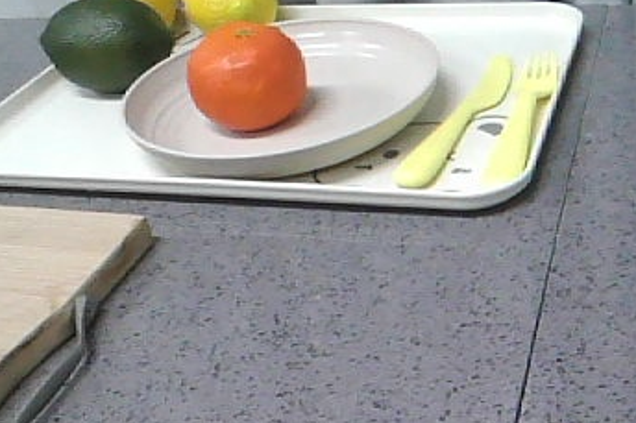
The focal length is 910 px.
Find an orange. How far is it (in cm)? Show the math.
Location: (248, 76)
Edges: (187, 75), (305, 75)
Apparent span = 305 − 187 = 118 px
Physical span ≈ 7.0 cm
Distance from the camera = focal length × physical span ÷ apparent span = 910 × 7.0 ÷ 118 = 54.0 cm
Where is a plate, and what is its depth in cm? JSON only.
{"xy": [372, 67], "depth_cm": 61.9}
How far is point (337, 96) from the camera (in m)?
0.601
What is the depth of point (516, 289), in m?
0.419
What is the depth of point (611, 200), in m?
0.470
